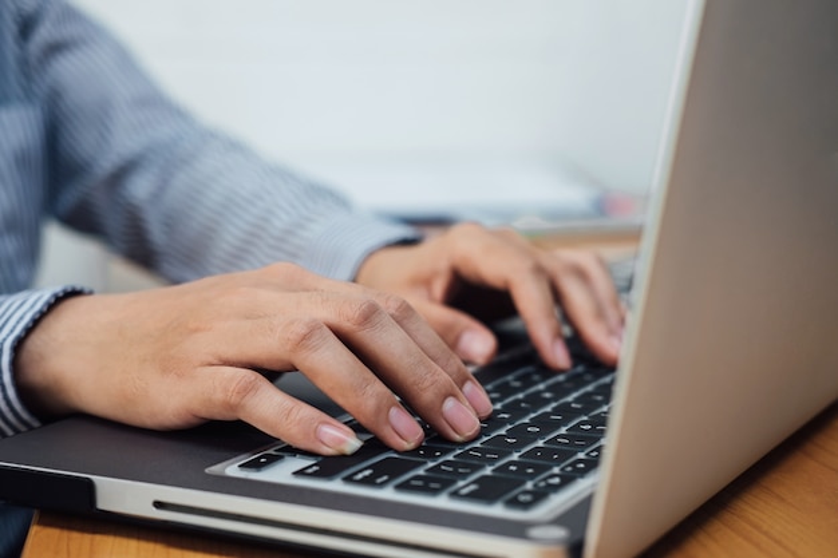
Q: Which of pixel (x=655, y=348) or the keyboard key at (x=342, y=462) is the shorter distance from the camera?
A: pixel (x=655, y=348)
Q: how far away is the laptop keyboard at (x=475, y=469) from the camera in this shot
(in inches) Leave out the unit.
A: 22.0
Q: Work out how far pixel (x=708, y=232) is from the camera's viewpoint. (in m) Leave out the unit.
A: 0.498
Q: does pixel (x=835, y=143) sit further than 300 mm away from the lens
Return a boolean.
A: True
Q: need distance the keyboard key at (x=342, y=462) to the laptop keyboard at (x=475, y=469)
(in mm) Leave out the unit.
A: 47
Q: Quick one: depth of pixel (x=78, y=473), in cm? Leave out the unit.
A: 57.2
